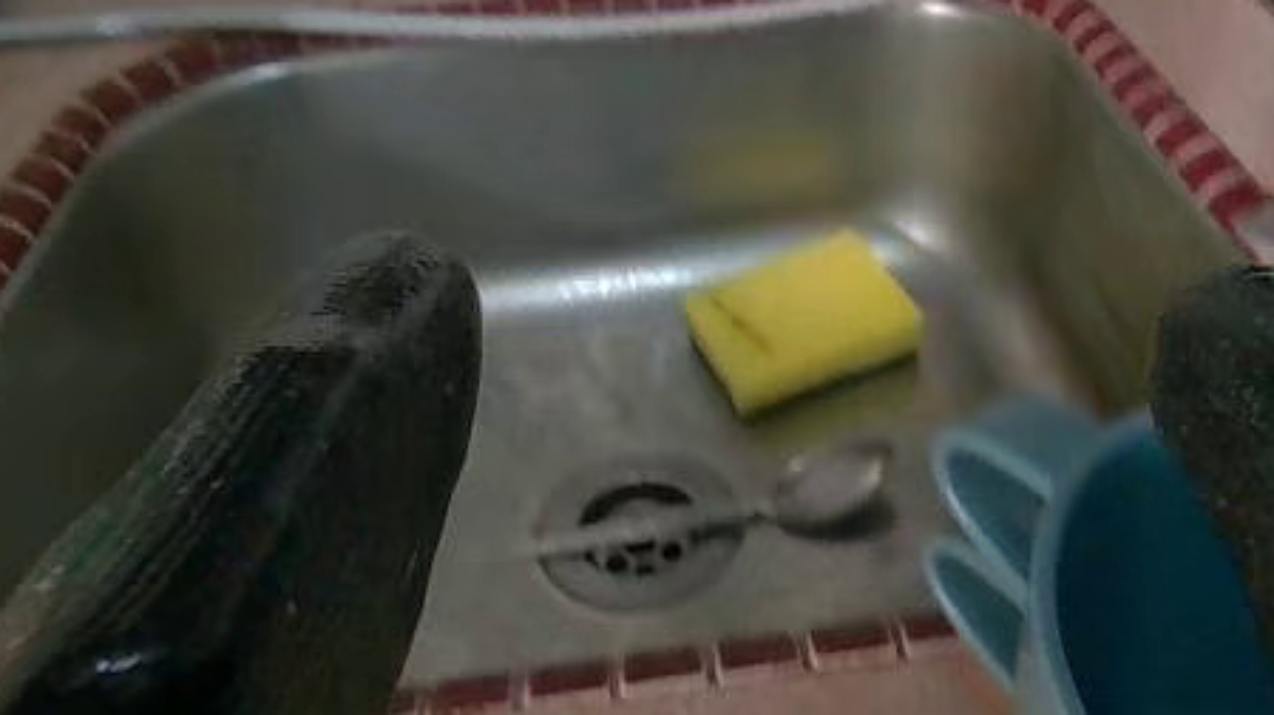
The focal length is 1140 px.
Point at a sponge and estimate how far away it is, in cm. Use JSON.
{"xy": [818, 313], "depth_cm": 53.4}
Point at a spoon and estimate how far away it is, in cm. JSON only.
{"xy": [829, 483], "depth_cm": 47.7}
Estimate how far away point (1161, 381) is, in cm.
10.0
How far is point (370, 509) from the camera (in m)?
0.074
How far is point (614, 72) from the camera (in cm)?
51.8
